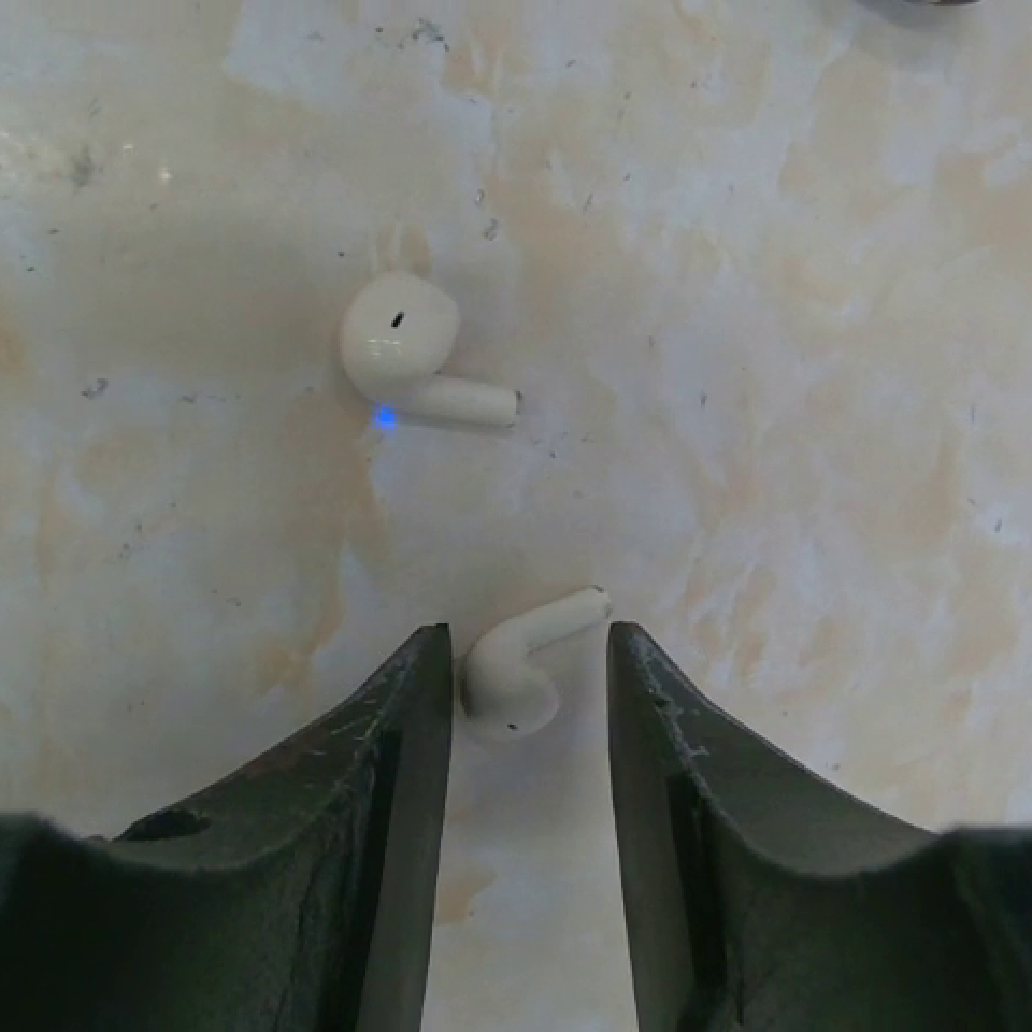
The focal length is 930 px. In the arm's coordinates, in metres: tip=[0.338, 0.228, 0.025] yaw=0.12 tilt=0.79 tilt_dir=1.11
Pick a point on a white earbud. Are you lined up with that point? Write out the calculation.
White earbud: at (396, 334)
Going straight down, the gripper lands at: (503, 633)
Error right in the image: about -0.022 m
Error up in the image: about 0.050 m
Image right, in the arm's axes = (cos(yaw), sin(yaw)) = (cos(0.12), sin(0.12)) = (0.993, 0.120)
Image up, in the arm's axes = (-sin(yaw), cos(yaw)) = (-0.120, 0.993)
Move = error right * image right + error up * image up = -0.022 * (0.993, 0.120) + 0.050 * (-0.120, 0.993) = (-0.028, 0.047) m
New position = tip + move = (0.338, 0.228) + (-0.028, 0.047) = (0.310, 0.275) m
Length of the move = sqrt((-0.028)^2 + 0.047^2) = 0.055 m
Lined up (within 0.02 m)? 0.055 >= 0.02, so no
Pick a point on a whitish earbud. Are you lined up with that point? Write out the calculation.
Whitish earbud: at (510, 697)
Going straight down, the gripper lands at: (503, 633)
Error right in the image: about 0.001 m
Error up in the image: about -0.011 m
Image right, in the arm's axes = (cos(yaw), sin(yaw)) = (cos(0.12), sin(0.12)) = (0.993, 0.120)
Image up, in the arm's axes = (-sin(yaw), cos(yaw)) = (-0.120, 0.993)
Move = error right * image right + error up * image up = 0.001 * (0.993, 0.120) + (-0.011) * (-0.120, 0.993) = (0.002, -0.011) m
New position = tip + move = (0.338, 0.228) + (0.002, -0.011) = (0.340, 0.217) m
Length of the move = sqrt(0.002^2 + (-0.011)^2) = 0.011 m
Lined up (within 0.02 m)? 0.011 < 0.02, so yes
